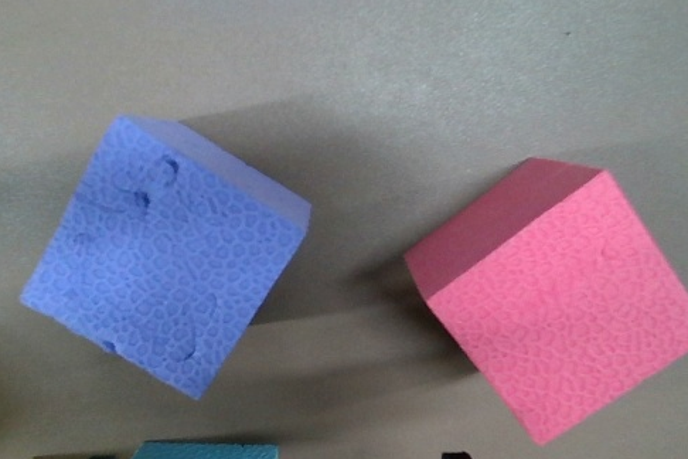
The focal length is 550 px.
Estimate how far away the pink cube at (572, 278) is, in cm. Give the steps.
Physical size ≈ 5.8 cm
Opposite edges: (464, 349), (645, 231)
Apparent size = √((645 - 464)² + (349 - 231)²) = 216 px
Depth = focal length · physical size / apparent size = 550 · 5.8 / 216 = 14.8 cm
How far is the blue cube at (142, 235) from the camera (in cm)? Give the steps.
Physical size ≈ 5.8 cm
Opposite edges: (73, 197), (260, 302)
Apparent size = √((260 - 73)² + (302 - 197)²) = 214 px
Depth = focal length · physical size / apparent size = 550 · 5.8 / 214 = 14.9 cm
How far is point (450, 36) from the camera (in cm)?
19.1
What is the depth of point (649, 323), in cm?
15.3
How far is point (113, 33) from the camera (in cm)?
19.3
